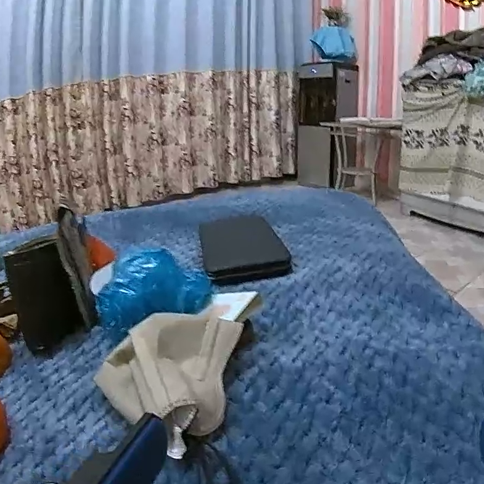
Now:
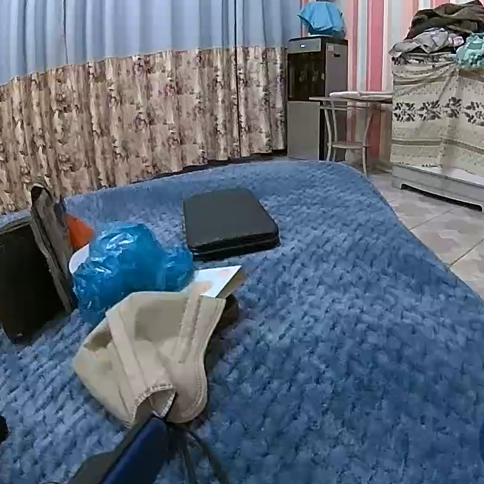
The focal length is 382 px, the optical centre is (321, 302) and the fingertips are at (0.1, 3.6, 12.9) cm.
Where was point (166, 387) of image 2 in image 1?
[188, 402]
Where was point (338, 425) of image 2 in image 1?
[346, 441]
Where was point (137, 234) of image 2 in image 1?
[160, 258]
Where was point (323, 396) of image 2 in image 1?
[332, 415]
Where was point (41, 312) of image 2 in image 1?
[61, 326]
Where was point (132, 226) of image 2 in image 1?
[155, 250]
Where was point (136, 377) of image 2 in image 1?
[160, 393]
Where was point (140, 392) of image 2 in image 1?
[164, 406]
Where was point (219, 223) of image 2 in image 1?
[235, 249]
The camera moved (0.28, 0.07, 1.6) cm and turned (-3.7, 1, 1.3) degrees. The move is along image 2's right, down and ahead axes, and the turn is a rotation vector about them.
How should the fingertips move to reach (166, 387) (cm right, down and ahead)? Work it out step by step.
In image 1: (188, 402)
Lens distortion: too large to triangulate
Depth ≈ 15.2 cm
Right of the camera ≈ -6.7 cm
Down from the camera ≈ 3.7 cm
From the fingertips = (right, down, depth) − fingertips = (-6.7, 3.7, 15.2) − (0.1, 3.6, 12.9) = (-6.8, 0.1, 2.3) cm
Would the fingertips close on that exact spot? no
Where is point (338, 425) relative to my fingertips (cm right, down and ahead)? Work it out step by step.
In image 1: (346, 441)
Lens distortion: too large to triangulate
Depth ≈ 17.1 cm
Right of the camera ≈ 0.8 cm
Down from the camera ≈ 5.7 cm
From the fingertips = (right, down, depth) − fingertips = (0.8, 5.7, 17.1) − (0.1, 3.6, 12.9) = (0.7, 2.1, 4.2) cm
Would the fingertips close on that exact spot? no
